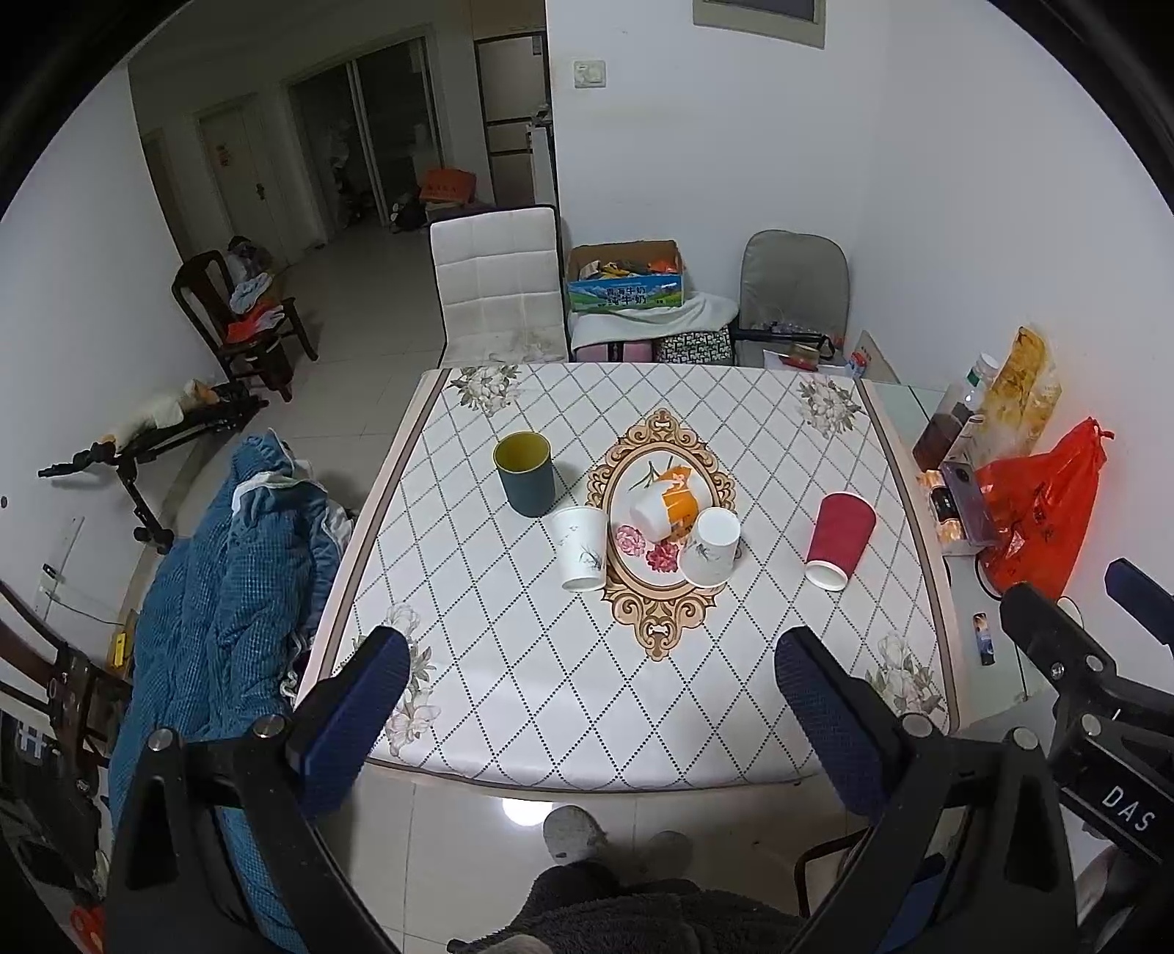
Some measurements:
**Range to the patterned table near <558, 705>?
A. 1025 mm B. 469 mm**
B.

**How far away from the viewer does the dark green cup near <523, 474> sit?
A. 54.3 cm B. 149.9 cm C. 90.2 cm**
A.

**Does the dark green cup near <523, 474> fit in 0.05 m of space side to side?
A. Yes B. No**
B.

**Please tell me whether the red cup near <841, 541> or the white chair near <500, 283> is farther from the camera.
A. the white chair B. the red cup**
A.

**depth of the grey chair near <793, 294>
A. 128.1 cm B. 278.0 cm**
A.

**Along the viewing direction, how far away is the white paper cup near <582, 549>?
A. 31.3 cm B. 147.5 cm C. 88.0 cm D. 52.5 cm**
D.

